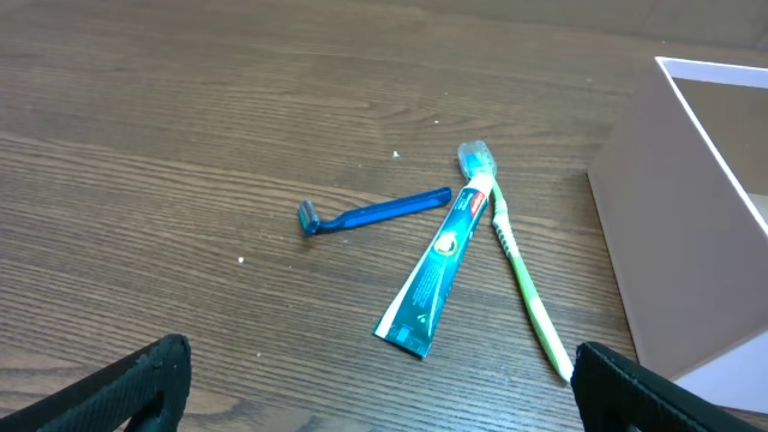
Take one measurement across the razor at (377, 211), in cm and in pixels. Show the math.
True size ~ 10.7 cm
Edges: (299, 218), (443, 206)
Size in pixels = sqrt((443 - 299)**2 + (218 - 206)**2) = 144 px
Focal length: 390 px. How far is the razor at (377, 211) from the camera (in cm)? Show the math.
Distance = focal length * true size / size in pixels = 390 * 10.7 / 144 = 29.0 cm
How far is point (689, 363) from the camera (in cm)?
18.4
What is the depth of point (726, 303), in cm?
16.7
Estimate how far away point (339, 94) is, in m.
0.392
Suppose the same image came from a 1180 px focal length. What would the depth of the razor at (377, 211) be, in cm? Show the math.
Distance = focal length * true size / size in pixels = 1180 * 10.7 / 144 = 87.7 cm
